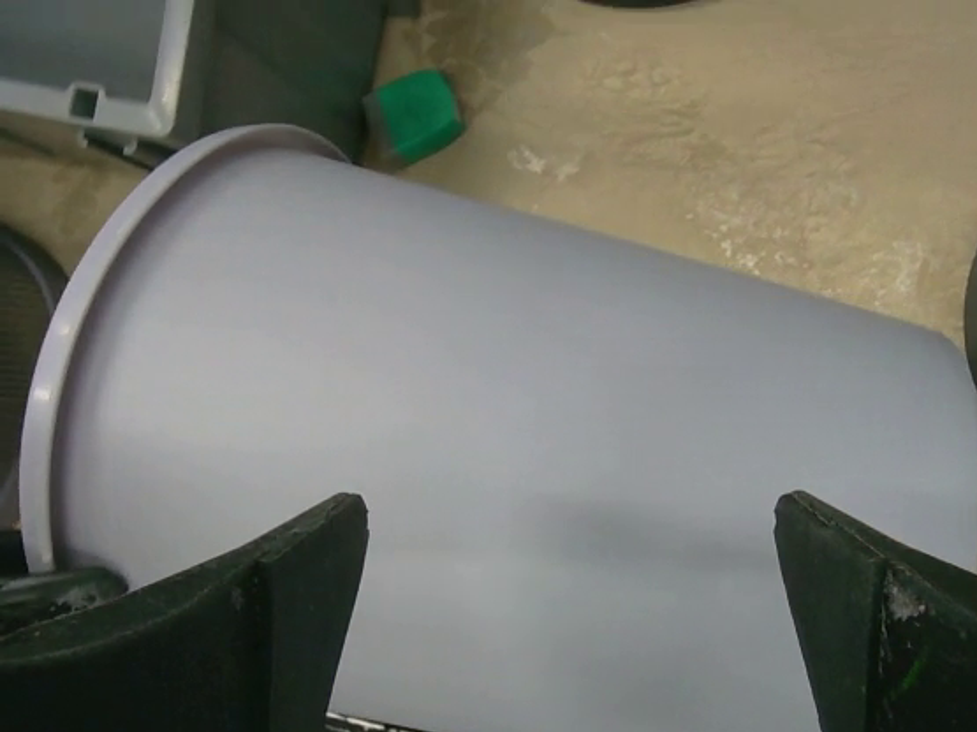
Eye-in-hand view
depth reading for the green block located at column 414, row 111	0.407 metres
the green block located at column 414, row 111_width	0.053 metres
